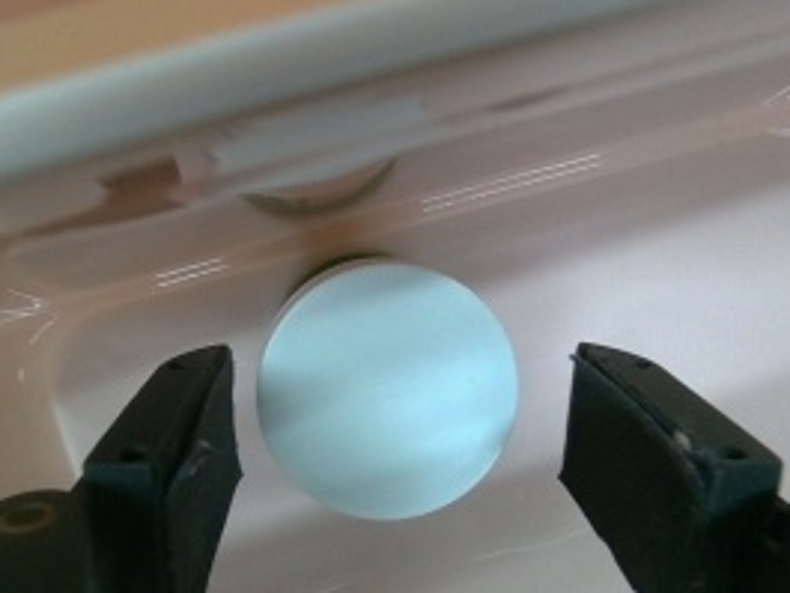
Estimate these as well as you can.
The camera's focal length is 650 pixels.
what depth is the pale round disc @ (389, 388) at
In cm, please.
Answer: ~10.0 centimeters
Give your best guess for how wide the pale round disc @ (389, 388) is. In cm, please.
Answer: ~4.0 centimeters
